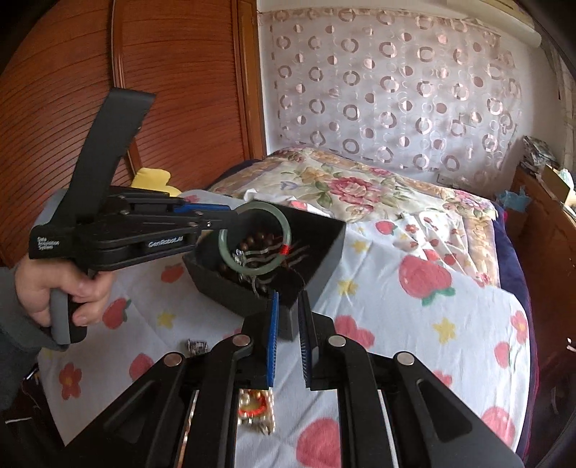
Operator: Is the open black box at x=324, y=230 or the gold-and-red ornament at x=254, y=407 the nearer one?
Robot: gold-and-red ornament
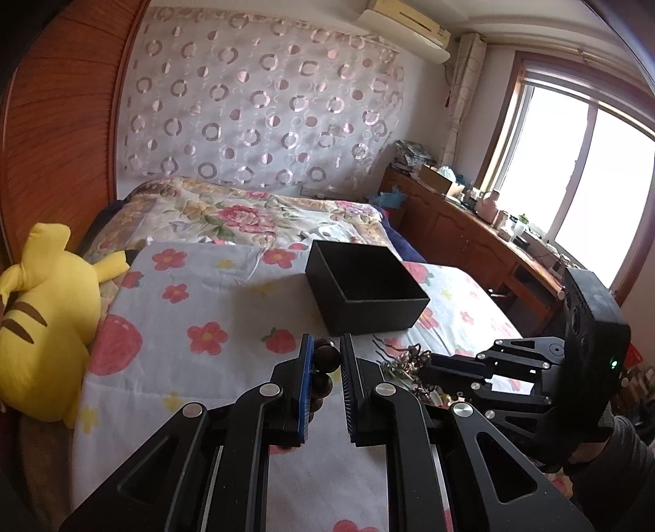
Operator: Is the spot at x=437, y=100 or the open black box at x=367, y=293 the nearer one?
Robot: open black box at x=367, y=293
